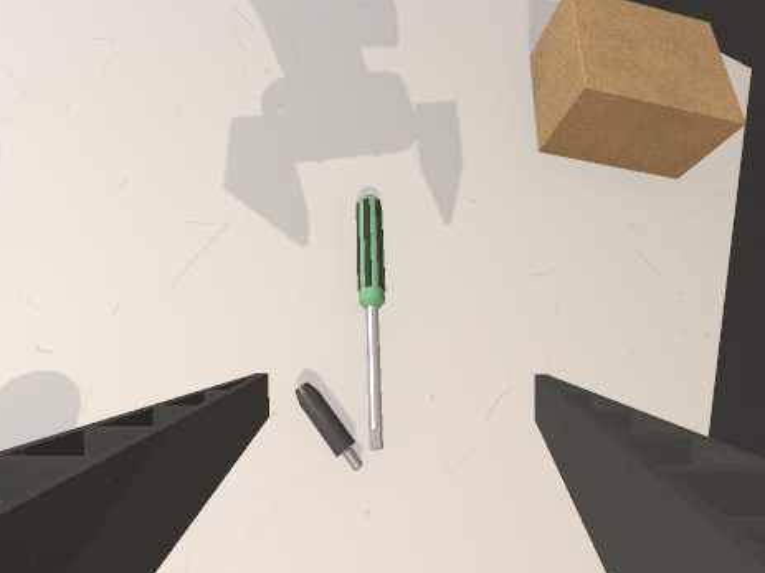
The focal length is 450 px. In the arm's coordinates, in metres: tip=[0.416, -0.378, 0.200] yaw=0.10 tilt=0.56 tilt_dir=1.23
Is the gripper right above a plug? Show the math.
Plug: at (327, 423)
Going straight down, the gripper lands at: (358, 430)
Gap right in the image ≈ -0.017 m
Gap up in the image ≈ 0.002 m
Image right, in the arm's axes = (cos(yaw), sin(yaw)) = (cos(0.10), sin(0.10)) = (0.995, 0.100)
Image up, in the arm's axes = (-sin(yaw), cos(yaw)) = (-0.100, 0.995)
Move = gap right · image right + gap up · image up = -0.017 · (0.995, 0.100) + 0.002 · (-0.100, 0.995) = (-0.017, 0.000) m
Target = tip + move = (0.416, -0.378) + (-0.017, 0.000) = (0.399, -0.378) m
Distance to move = √((-0.017)² + 0.000²) = 0.017 m
Lined up (within 0.02 m)? 0.017 < 0.02, so yes
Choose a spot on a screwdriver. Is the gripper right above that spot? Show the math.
Screwdriver: at (372, 303)
Going straight down, the gripper lands at: (358, 430)
Gap right in the image ≈ 0.002 m
Gap up in the image ≈ 0.067 m
Image right, in the arm's axes = (cos(yaw), sin(yaw)) = (cos(0.10), sin(0.10)) = (0.995, 0.100)
Image up, in the arm's axes = (-sin(yaw), cos(yaw)) = (-0.100, 0.995)
Move = gap right · image right + gap up · image up = 0.002 · (0.995, 0.100) + 0.067 · (-0.100, 0.995) = (-0.005, 0.067) m
Target = tip + move = (0.416, -0.378) + (-0.005, 0.067) = (0.411, -0.311) m
Distance to move = √((-0.005)² + 0.067²) = 0.067 m
Lined up (within 0.02 m)? 0.067 ≥ 0.02, so no
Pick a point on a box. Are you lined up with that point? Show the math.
Box: at (630, 86)
Going straight down, the gripper lands at: (358, 430)
Gap right in the image ≈ 0.161 m
Gap up in the image ≈ 0.217 m
Image right, in the arm's axes = (cos(yaw), sin(yaw)) = (cos(0.10), sin(0.10)) = (0.995, 0.100)
Image up, in the arm's axes = (-sin(yaw), cos(yaw)) = (-0.100, 0.995)
Move = gap right · image right + gap up · image up = 0.161 · (0.995, 0.100) + 0.217 · (-0.100, 0.995) = (0.138, 0.232) m
Target = tip + move = (0.416, -0.378) + (0.138, 0.232) = (0.554, -0.146) m
Distance to move = √(0.138² + 0.232²) = 0.270 m
Lined up (within 0.02 m)? 0.270 ≥ 0.02, so no
